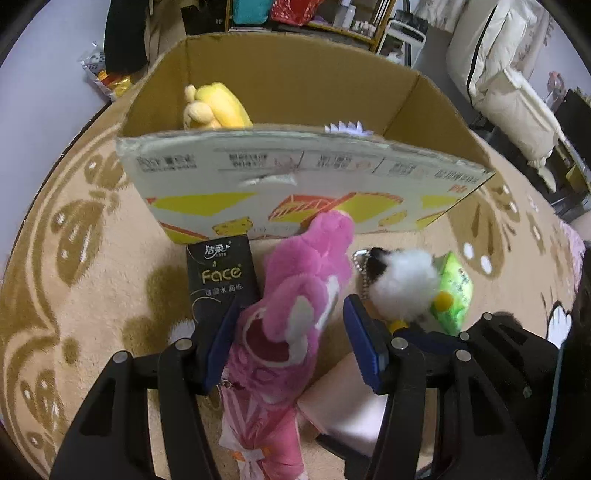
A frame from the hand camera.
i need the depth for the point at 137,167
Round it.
3 inches
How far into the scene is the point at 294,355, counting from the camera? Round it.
4 inches
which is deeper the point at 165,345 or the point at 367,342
the point at 165,345
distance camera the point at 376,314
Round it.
7 inches
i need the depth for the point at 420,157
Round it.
4 inches
